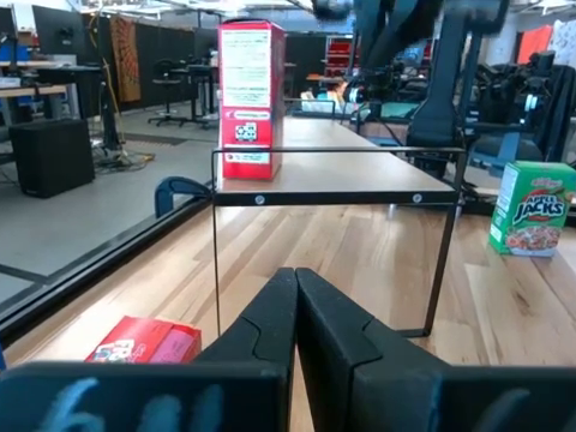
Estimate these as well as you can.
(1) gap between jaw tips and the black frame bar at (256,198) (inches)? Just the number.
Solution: 7.7
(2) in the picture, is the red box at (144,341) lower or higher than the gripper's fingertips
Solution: Lower.
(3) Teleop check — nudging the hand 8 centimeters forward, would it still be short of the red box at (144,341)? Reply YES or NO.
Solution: NO.
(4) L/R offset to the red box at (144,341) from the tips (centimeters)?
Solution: left by 6.4
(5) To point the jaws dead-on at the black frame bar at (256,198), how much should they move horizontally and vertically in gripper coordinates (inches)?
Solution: left by 0.6, down by 1.3
